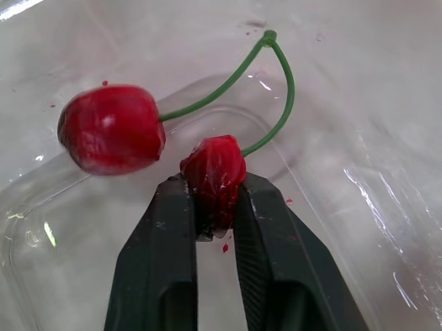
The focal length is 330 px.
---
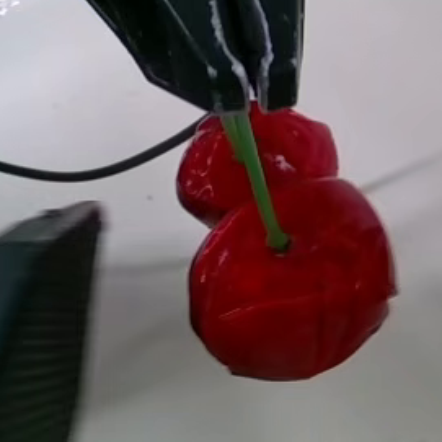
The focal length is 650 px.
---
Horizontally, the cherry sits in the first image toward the left.
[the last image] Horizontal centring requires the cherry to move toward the left.
